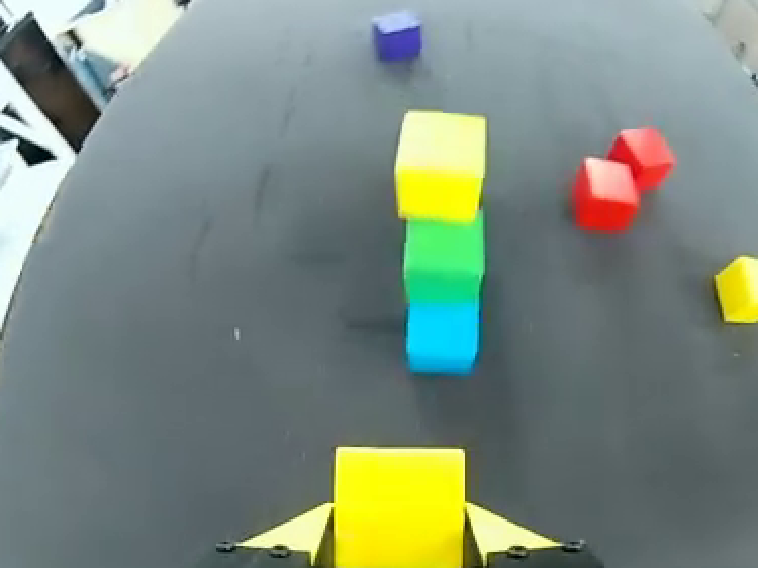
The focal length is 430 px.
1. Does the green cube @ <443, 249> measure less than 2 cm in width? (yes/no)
no
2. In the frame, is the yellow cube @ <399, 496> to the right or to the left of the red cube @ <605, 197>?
left
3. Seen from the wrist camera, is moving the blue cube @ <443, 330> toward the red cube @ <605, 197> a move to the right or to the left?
right
